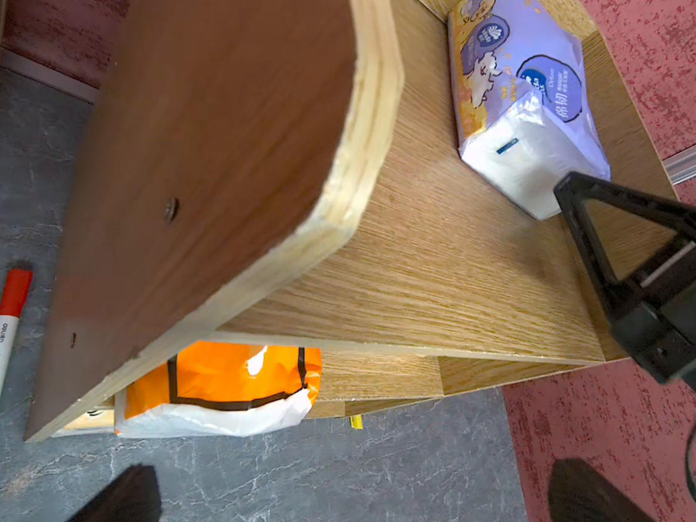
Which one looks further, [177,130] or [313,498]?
[313,498]

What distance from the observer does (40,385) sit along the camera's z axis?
0.311 m

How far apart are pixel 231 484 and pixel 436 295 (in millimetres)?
336

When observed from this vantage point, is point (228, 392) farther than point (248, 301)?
Yes

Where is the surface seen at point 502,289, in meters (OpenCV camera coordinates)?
(0.090, 0.015, 0.238)

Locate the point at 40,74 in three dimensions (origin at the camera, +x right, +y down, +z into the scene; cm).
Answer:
(-33.1, -18.9, 44.5)

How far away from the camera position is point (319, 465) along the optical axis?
489 millimetres

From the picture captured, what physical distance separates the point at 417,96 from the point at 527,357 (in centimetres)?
15.8

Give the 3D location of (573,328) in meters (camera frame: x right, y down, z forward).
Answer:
(0.158, 0.044, 0.287)

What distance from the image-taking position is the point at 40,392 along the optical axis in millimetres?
304

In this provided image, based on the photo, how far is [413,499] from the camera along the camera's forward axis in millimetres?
561

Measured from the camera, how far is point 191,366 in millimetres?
197

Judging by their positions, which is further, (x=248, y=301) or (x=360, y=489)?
(x=360, y=489)

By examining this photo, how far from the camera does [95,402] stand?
0.202 m

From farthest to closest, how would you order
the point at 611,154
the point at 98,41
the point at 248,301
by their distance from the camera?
the point at 98,41 > the point at 611,154 > the point at 248,301

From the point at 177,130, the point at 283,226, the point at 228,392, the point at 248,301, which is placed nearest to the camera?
the point at 283,226

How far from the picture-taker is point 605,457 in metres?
0.694

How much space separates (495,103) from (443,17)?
123 mm

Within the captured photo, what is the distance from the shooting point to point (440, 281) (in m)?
0.199

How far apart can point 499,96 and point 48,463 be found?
0.416m

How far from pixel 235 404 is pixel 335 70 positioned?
170 millimetres

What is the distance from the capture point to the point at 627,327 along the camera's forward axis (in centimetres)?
17.8

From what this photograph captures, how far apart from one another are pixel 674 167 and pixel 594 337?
55.9cm
